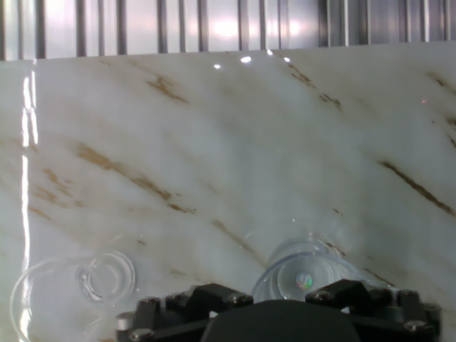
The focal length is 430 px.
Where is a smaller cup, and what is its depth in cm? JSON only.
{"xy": [101, 276], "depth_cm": 42.3}
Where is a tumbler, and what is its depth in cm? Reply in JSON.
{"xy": [303, 271], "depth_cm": 41.2}
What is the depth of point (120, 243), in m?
0.424
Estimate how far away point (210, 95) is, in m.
0.426
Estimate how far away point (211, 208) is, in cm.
42.6
